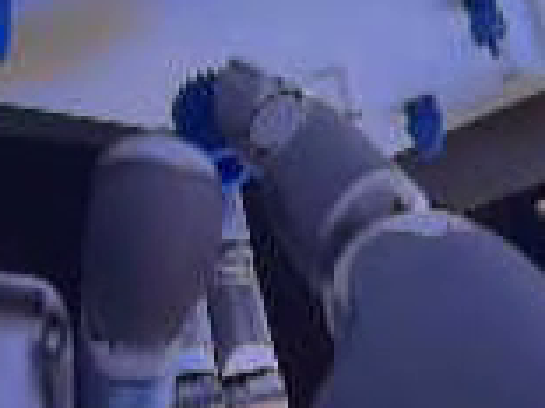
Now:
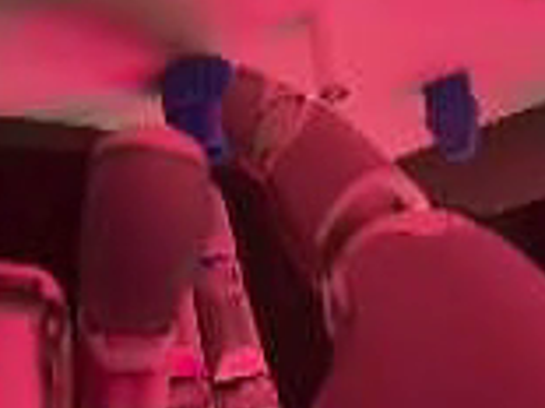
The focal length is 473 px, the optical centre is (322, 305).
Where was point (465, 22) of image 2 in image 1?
[429, 67]
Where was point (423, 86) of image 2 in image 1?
[404, 105]
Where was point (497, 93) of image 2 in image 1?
[456, 108]
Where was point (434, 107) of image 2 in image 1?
[413, 119]
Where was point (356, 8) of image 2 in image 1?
[362, 64]
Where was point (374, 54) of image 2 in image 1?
[371, 89]
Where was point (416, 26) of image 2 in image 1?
[398, 71]
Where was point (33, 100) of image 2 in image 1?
[158, 118]
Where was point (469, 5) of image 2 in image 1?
[430, 57]
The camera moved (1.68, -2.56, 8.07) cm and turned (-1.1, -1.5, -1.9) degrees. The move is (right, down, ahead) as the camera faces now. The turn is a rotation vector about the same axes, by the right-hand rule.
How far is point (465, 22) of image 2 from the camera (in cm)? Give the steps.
Same point in image 1: (429, 67)
Lens distortion: too large to triangulate
Estimated depth ≈ 13.2 cm
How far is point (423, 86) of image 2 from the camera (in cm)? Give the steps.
Same point in image 1: (404, 105)
Lens distortion: too large to triangulate
Estimated depth ≈ 17.3 cm
